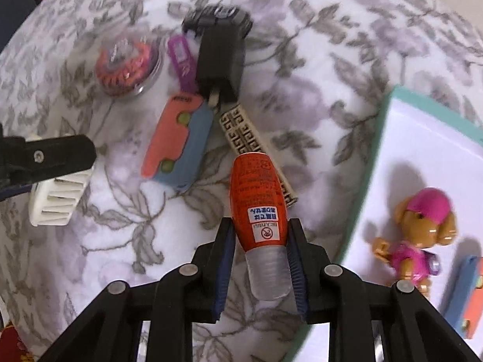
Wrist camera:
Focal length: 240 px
I'm about to grab the orange glue stick. How wide is it? Roughly is fine.
1 inch or so.
Please give distance of the toy dog at <426, 218> from the orange glue stick at <256, 197>. Roughly is fine.
About 4 inches, straight-line.
